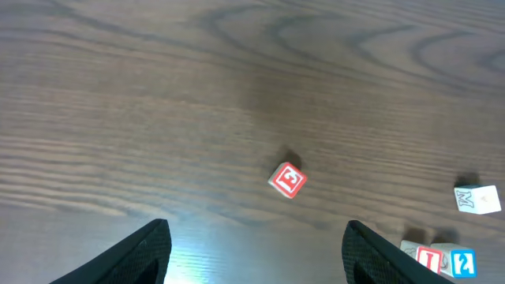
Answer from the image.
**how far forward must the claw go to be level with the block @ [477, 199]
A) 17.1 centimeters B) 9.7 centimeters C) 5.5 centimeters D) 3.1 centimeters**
A)

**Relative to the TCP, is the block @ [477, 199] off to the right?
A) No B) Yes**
B)

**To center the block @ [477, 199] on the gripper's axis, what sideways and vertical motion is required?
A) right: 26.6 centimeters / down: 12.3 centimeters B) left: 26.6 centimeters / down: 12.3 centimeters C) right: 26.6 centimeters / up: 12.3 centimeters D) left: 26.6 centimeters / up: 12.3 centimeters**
A)

